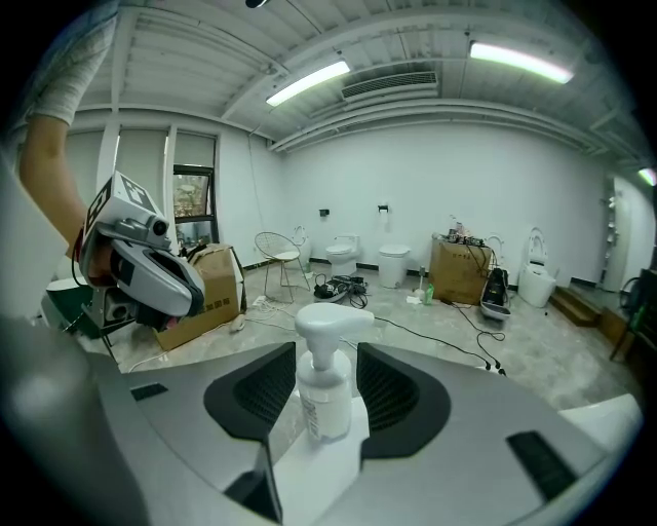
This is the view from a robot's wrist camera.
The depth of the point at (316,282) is 2.142 meters.
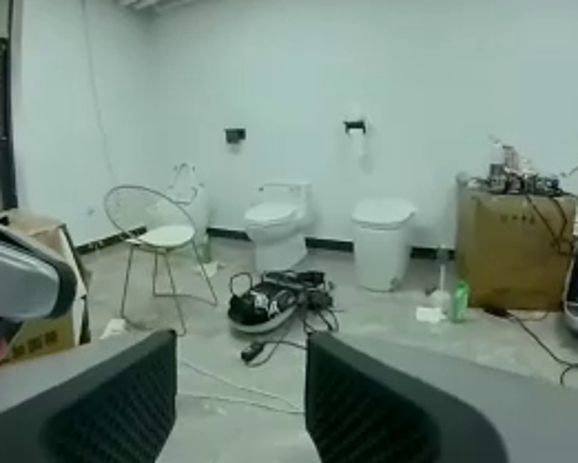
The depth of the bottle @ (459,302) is 1.718 meters.
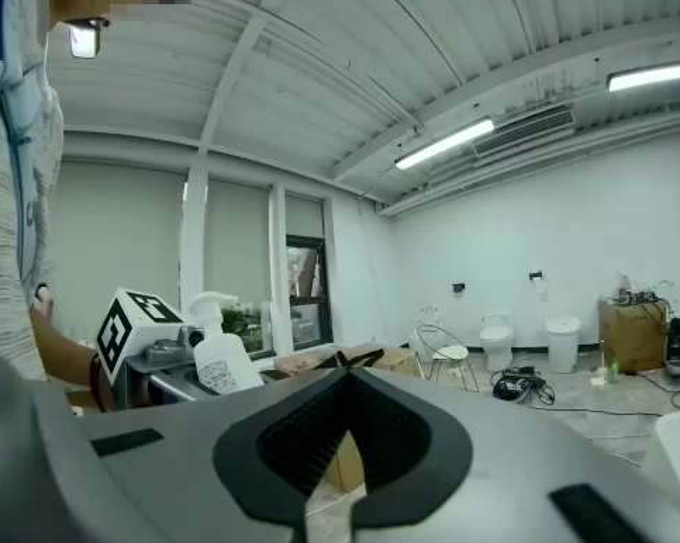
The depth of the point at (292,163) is 2.343 meters.
